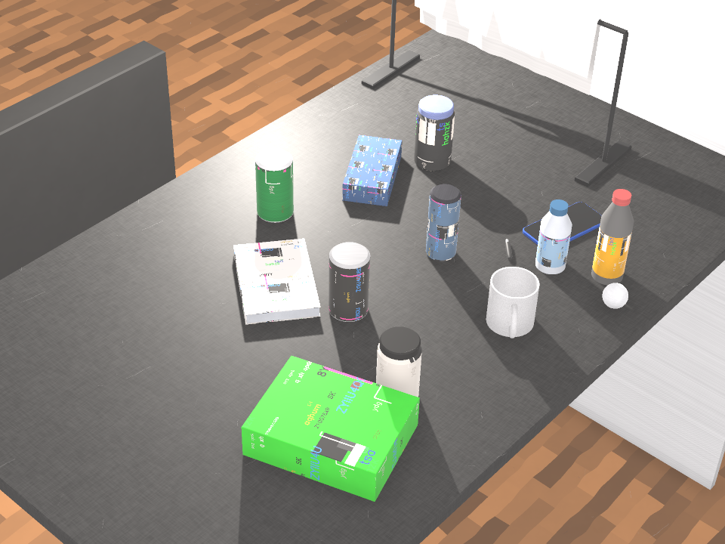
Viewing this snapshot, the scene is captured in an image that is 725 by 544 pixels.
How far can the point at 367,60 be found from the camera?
4.439 meters

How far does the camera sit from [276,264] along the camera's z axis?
225.3 centimetres

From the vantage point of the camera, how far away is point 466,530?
9.651ft

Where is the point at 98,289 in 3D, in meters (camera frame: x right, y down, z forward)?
(-0.443, 0.029, 2.228)

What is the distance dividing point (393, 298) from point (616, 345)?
1.232 ft

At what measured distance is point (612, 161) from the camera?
99.37 inches

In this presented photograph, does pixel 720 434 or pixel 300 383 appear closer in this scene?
pixel 300 383

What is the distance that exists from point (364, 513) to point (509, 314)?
17.32 inches

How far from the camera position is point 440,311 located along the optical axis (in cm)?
220.5

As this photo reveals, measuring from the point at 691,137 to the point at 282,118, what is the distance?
2.636ft

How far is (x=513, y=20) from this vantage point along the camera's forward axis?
2.481m

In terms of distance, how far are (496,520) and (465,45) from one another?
1.050m

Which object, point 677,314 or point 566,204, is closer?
point 566,204

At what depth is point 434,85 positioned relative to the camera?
8.977 feet

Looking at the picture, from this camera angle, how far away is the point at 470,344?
2146 millimetres

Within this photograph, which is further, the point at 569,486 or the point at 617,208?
the point at 569,486

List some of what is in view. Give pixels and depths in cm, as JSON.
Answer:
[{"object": "box", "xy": [331, 427], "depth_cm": 191.9}, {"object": "jar", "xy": [434, 133], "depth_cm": 244.3}]

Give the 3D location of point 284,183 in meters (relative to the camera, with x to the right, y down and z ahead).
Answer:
(-0.137, -0.155, 2.321)
